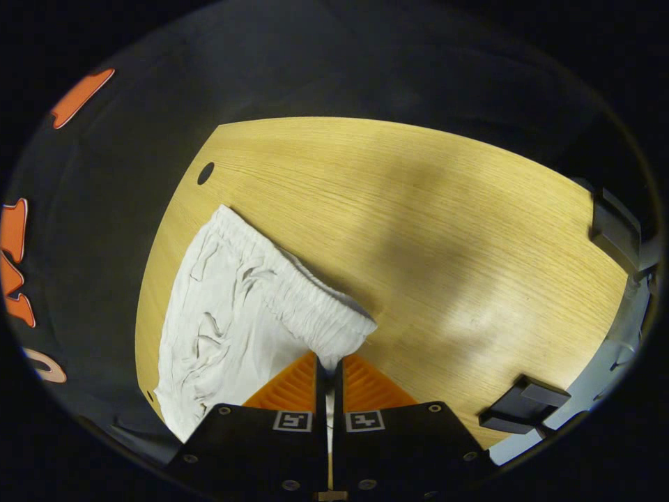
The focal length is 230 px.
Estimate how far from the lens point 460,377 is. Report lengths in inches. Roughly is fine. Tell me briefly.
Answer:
The camera is separated from point 460,377 by 5 inches.
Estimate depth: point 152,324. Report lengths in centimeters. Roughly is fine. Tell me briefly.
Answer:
Point 152,324 appears at a camera distance of 35 centimeters.
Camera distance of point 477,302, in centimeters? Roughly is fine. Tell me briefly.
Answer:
Looking through the camera, point 477,302 is about 14 centimeters away.
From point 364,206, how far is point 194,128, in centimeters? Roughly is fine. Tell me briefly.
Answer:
The distance separating point 364,206 and point 194,128 is roughly 50 centimeters.
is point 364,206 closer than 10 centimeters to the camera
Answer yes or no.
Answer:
no
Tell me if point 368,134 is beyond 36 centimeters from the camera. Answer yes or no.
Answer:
no
